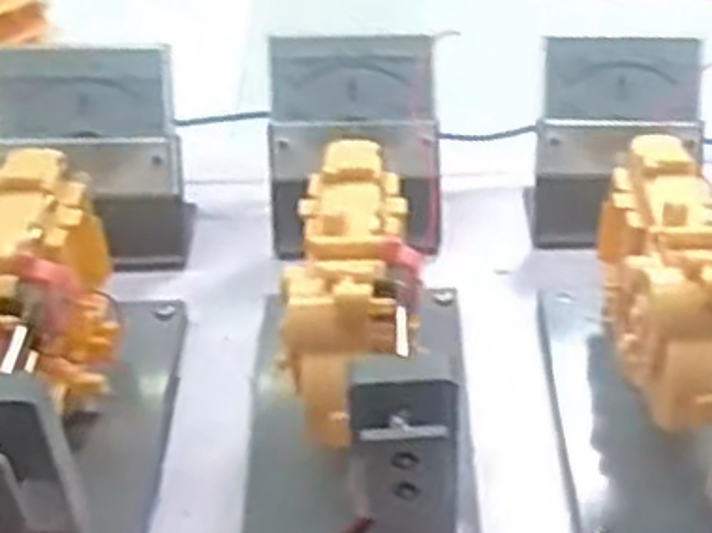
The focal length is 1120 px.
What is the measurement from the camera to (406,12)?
75.2 centimetres

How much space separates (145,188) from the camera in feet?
1.39

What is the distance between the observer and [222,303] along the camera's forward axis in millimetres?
426

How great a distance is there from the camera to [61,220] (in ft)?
1.14

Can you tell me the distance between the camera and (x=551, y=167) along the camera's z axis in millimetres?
420

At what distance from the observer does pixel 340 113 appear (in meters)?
0.42

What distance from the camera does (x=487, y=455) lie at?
1.164 feet

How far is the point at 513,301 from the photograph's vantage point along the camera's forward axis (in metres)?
0.41

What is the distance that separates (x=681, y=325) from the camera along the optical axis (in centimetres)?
29.7
